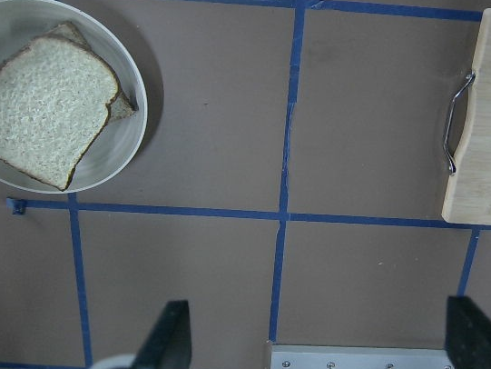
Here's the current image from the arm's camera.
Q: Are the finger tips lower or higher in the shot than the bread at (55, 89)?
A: lower
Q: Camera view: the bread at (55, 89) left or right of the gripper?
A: left
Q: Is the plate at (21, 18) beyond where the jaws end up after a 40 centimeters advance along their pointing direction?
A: nope
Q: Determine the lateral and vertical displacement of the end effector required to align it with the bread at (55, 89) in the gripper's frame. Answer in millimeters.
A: left by 233 millimeters and up by 93 millimeters
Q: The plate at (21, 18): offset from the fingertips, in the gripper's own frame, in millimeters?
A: left by 274 millimeters, up by 164 millimeters and forward by 276 millimeters
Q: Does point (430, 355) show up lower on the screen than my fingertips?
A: yep
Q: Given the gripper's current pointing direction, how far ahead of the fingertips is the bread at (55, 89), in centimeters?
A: ~25.7 centimeters
